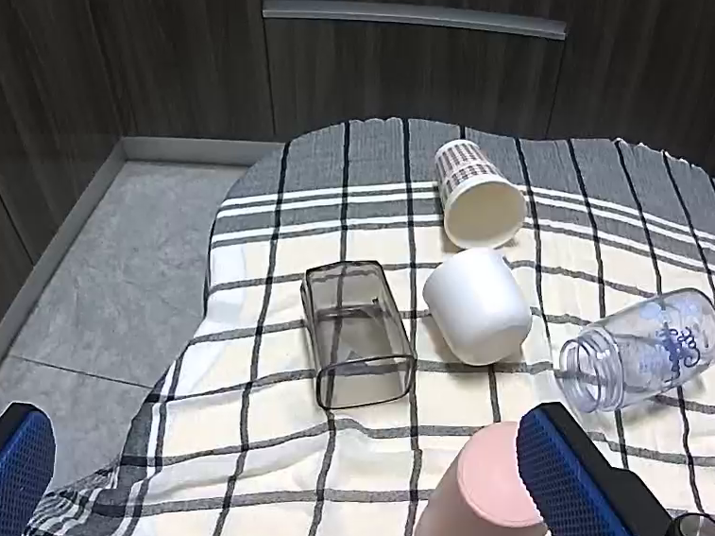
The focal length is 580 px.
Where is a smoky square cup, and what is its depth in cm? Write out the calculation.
Pixel: (354, 335)
Opposite edges: (309, 340), (405, 326)
Apparent size = sqrt((405 - 309)**2 + (340 - 326)**2) = 97 px
True size ~ 7.3 cm
Depth = focal length * true size / apparent size = 580 * 7.3 / 97 = 43.6 cm
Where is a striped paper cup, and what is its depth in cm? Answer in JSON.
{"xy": [472, 191], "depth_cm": 45.4}
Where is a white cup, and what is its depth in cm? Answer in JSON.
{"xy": [477, 306], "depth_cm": 37.7}
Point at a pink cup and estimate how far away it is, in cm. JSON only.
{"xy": [477, 512], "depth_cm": 23.1}
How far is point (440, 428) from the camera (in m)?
0.375
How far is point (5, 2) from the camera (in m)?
0.860
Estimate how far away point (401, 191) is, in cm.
55.2
